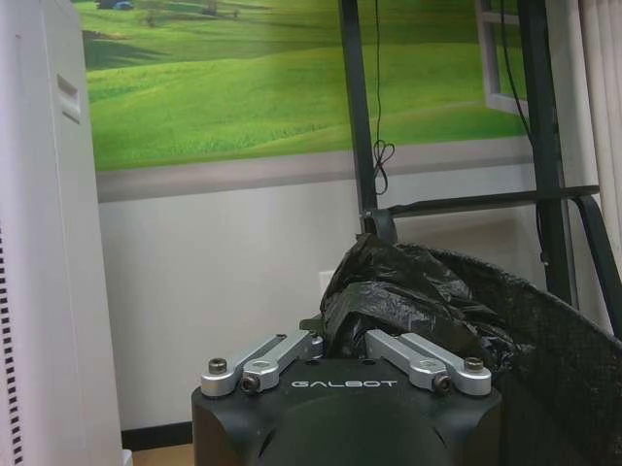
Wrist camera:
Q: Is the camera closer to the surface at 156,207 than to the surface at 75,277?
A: No.
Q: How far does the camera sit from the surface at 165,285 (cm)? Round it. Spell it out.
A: One hundred six centimetres.
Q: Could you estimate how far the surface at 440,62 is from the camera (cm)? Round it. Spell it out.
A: One hundred thirteen centimetres.
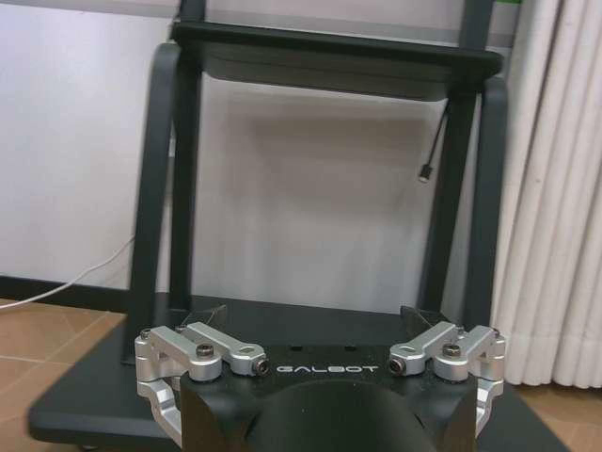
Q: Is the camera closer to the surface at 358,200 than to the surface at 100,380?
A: No.
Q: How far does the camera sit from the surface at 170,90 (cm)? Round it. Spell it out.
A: Fifty-six centimetres.
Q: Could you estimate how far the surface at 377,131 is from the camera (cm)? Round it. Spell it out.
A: Eighty-one centimetres.
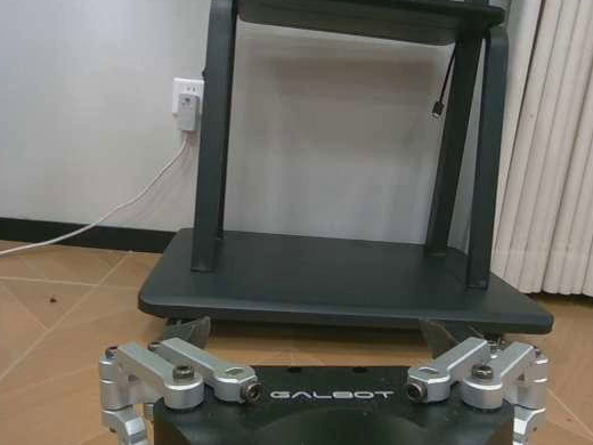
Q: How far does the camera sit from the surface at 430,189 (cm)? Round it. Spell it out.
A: One hundred fourteen centimetres.
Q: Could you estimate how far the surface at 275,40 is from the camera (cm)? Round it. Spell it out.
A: One hundred four centimetres.
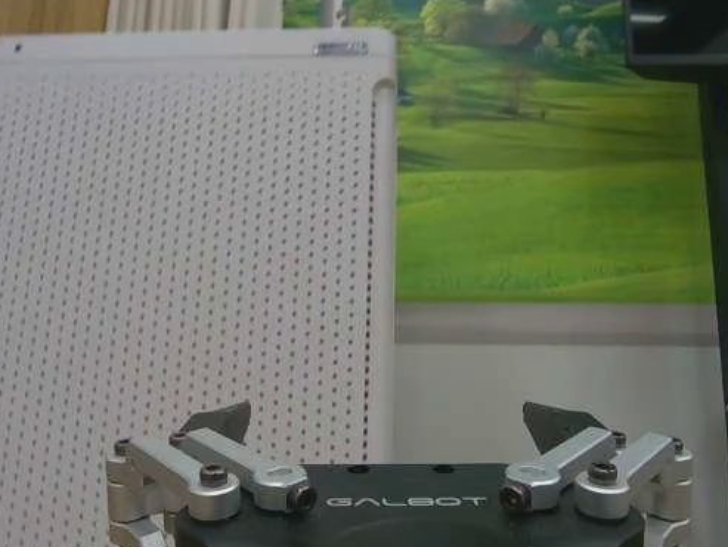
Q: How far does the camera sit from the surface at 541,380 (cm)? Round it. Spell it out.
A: One hundred sixteen centimetres.
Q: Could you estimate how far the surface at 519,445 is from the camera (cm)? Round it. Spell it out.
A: One hundred fourteen centimetres.
